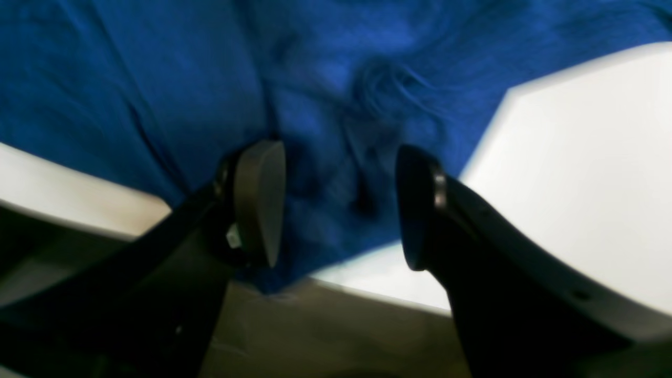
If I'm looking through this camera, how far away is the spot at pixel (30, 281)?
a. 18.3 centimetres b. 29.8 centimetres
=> a.
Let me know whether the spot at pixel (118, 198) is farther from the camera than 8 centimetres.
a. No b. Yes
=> b.
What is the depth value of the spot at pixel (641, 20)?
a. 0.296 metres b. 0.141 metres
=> b.
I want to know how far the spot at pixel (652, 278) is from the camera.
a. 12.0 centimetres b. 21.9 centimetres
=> b.
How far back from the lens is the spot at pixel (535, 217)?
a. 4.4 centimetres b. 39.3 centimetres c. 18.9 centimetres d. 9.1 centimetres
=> c.
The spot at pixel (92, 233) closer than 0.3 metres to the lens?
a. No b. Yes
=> b.
